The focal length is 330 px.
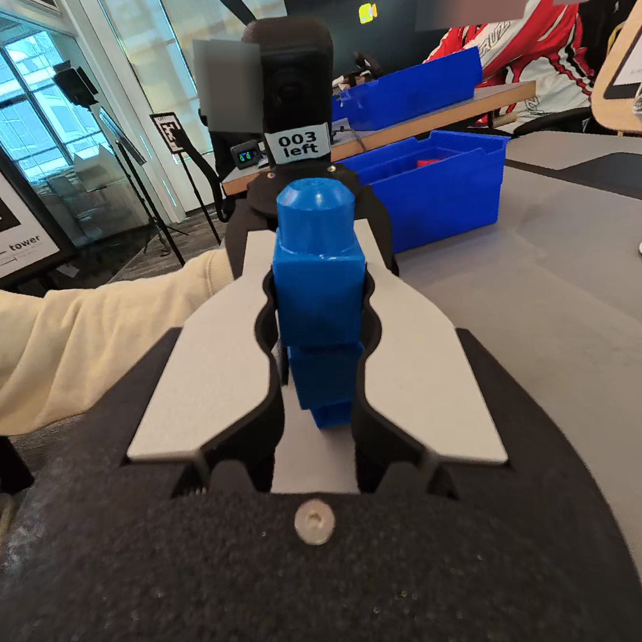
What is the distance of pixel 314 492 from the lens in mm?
213

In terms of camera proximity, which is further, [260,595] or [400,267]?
[400,267]

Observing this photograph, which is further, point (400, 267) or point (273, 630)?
point (400, 267)

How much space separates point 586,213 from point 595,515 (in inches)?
17.67

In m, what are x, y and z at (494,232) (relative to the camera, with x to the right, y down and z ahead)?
(0.218, -0.114, 0.407)

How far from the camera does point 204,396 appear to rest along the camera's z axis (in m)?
0.07

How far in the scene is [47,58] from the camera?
3.51 meters

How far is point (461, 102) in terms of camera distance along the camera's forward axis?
2.443 ft

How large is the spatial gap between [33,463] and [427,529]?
90.2 cm

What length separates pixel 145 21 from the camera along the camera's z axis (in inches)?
142.32

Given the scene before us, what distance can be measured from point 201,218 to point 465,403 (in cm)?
504.6

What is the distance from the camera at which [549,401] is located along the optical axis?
0.702ft

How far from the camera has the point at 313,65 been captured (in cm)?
15.1

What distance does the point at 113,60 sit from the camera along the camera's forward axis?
3715 mm

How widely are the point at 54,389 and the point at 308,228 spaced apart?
41.2cm

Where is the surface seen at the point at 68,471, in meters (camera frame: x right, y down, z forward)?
(-0.045, 0.026, 0.062)

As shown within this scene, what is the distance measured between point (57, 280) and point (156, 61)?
293.7 centimetres

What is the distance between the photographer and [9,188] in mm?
559

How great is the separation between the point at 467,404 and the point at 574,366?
0.686 feet

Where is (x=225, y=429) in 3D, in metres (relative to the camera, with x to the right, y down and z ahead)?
(-0.019, 0.021, 0.068)
